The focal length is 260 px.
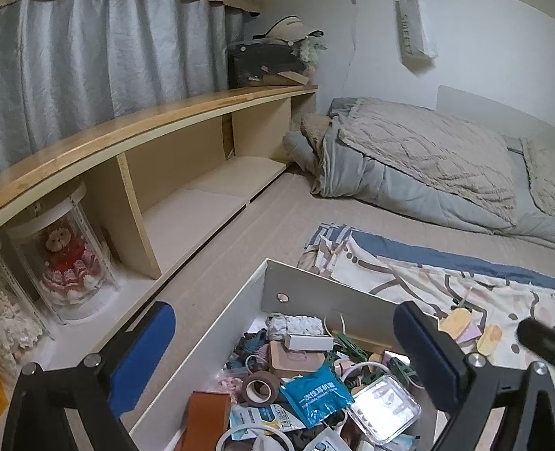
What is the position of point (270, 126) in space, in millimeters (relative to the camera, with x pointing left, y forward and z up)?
(26, 937, 369)

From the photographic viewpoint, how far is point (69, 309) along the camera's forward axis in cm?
35.0

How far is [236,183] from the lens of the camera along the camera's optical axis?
82.4 centimetres

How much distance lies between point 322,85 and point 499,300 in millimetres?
1104

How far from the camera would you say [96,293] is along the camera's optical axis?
39.2cm

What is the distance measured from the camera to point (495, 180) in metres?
0.65

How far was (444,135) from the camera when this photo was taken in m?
0.78

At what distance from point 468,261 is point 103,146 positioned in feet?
2.49

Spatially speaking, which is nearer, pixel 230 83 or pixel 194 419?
pixel 194 419

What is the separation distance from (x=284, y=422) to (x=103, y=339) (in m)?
0.32

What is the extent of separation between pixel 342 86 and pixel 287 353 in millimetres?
1131

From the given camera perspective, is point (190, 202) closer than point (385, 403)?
No

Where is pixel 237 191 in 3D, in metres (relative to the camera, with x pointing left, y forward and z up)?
(0.119, 0.775, 0.100)

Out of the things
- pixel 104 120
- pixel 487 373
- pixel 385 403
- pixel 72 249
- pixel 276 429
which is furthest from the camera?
pixel 104 120

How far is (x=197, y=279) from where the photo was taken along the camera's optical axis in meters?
0.51

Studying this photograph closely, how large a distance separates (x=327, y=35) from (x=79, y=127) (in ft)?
3.46

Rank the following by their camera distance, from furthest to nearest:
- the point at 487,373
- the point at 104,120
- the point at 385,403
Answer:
the point at 104,120 > the point at 385,403 > the point at 487,373

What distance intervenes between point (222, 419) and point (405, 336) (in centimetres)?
23.5

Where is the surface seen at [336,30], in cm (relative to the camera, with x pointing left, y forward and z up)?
(-26.0, 92.3, 87.4)

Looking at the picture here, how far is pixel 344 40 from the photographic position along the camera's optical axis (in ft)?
3.08

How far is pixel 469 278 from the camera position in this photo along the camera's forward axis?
45.8 cm

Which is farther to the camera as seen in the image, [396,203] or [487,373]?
[396,203]

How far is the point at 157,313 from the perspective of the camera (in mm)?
92
